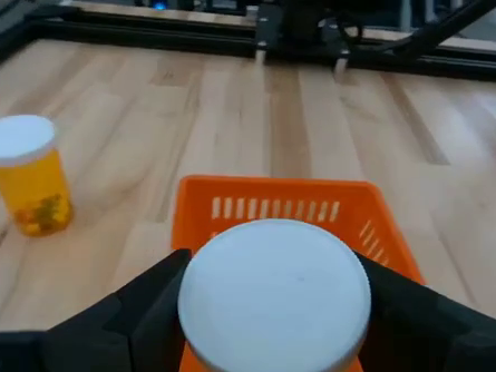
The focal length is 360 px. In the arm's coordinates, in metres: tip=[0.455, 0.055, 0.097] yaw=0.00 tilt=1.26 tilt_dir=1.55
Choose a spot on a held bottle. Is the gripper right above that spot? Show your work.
Held bottle: at (275, 306)
Where the gripper would land: (268, 266)
Gap right in the image ≈ -0.002 m
Gap up in the image ≈ -0.025 m
Image right, in the arm's axes = (cos(yaw), sin(yaw)) = (cos(0.00), sin(0.00)) = (1.000, 0.000)
Image up, in the arm's axes = (-sin(yaw), cos(yaw)) = (0.000, 1.000)
Move = gap right × image right + gap up × image up = -0.002 × (1.000, 0.000) + (-0.025) × (0.000, 1.000) = (-0.002, -0.025) m
New position = tip + move = (0.455, 0.055) + (-0.002, -0.025) = (0.453, 0.030) m
Length of the move = √((-0.002)² + (-0.025)²) = 0.025 m
Lined up (within 0.02 m)? 0.025 ≥ 0.02, so no
